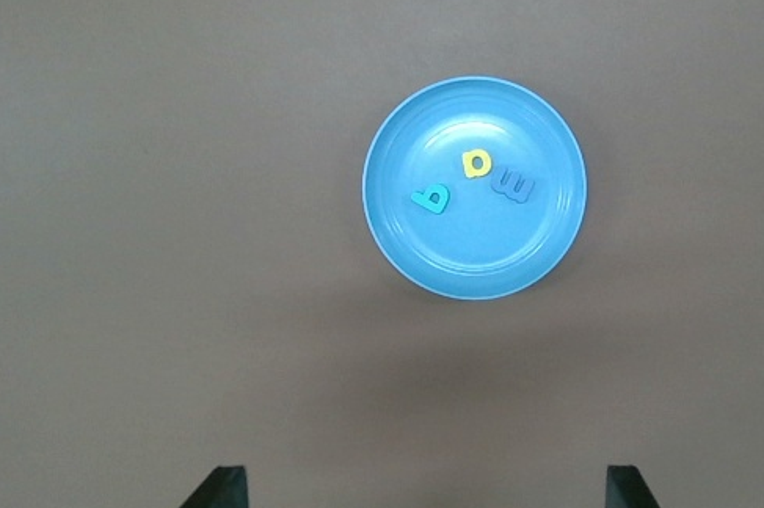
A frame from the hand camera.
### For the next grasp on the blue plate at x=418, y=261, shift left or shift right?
My answer: left.

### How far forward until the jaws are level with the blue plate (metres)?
Close to 0.397 metres.

